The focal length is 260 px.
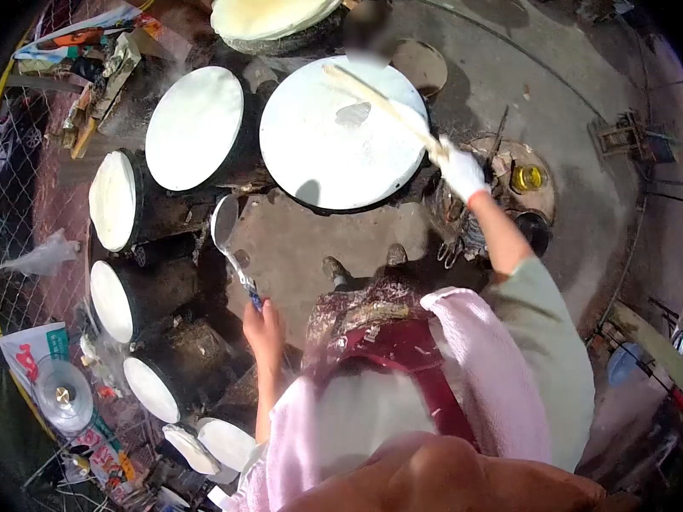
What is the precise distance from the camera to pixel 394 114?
51.4cm

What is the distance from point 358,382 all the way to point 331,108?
54.8 centimetres

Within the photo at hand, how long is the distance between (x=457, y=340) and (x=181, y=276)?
124.5cm

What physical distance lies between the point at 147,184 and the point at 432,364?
0.95m

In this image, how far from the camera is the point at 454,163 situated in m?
0.48

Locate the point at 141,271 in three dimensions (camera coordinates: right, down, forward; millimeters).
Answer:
(-861, 50, 892)

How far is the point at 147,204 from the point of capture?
2.351 feet

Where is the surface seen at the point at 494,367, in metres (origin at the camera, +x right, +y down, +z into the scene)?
(0.134, 0.094, 0.184)

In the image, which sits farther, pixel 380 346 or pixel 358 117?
pixel 358 117

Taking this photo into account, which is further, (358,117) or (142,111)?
(142,111)

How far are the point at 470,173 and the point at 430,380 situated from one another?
1.319 ft

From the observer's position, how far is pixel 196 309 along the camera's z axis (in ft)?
4.54

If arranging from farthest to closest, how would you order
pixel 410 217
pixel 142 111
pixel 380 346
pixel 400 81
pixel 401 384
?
1. pixel 410 217
2. pixel 142 111
3. pixel 400 81
4. pixel 380 346
5. pixel 401 384

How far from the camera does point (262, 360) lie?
0.40 meters

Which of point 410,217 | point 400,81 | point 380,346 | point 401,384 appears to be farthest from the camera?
point 410,217

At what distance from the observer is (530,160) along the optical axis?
1.947ft

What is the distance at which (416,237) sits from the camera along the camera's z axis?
4.341 feet

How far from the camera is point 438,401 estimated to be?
199 millimetres

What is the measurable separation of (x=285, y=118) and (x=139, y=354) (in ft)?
4.07

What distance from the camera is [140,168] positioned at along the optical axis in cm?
66.8

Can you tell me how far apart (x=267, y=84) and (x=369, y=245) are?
923 millimetres

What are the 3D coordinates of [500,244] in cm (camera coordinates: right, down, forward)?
(26.9, -2.4, 38.8)
